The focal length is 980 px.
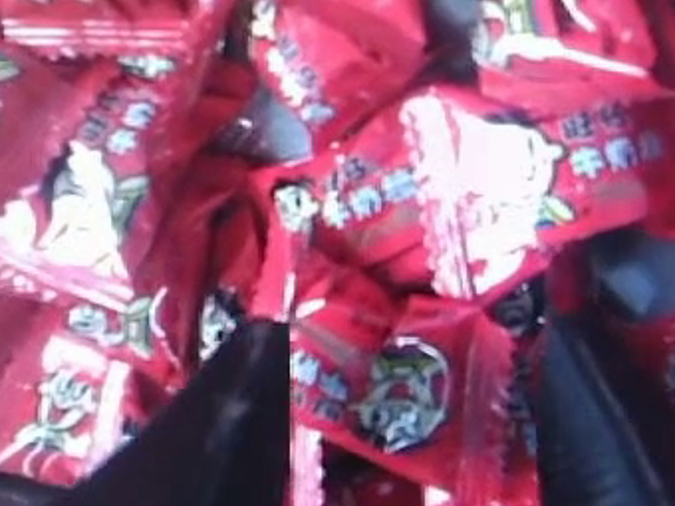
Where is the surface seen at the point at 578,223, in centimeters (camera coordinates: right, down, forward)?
(3.0, -0.4, 11.9)

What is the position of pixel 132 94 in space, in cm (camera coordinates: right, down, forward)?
(-3.1, -2.4, 14.7)

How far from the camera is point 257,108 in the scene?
154 millimetres

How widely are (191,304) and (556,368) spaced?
7.0 centimetres

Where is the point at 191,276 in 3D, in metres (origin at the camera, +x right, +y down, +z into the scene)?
(-0.023, 0.003, 0.157)

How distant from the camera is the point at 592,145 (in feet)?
0.389

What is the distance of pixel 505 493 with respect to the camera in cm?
13.7

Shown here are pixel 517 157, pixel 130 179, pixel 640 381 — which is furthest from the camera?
pixel 130 179

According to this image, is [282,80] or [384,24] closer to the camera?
[384,24]

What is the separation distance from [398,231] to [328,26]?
0.030 meters

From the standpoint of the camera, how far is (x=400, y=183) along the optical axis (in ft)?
0.437

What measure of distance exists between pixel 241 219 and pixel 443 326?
4.4 centimetres

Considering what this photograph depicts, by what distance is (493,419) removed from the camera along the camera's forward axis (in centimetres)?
12.9

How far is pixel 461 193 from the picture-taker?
12.7 centimetres

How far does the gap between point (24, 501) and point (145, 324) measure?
4.2 cm

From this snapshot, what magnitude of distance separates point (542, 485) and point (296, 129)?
66 millimetres

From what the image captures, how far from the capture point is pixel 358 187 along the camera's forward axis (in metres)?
0.137

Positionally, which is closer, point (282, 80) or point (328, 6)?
point (328, 6)

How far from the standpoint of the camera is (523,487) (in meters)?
0.137

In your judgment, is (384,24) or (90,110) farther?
(90,110)

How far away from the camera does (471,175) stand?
0.414 feet

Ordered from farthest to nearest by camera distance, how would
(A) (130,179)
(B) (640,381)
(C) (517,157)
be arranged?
1. (A) (130,179)
2. (C) (517,157)
3. (B) (640,381)
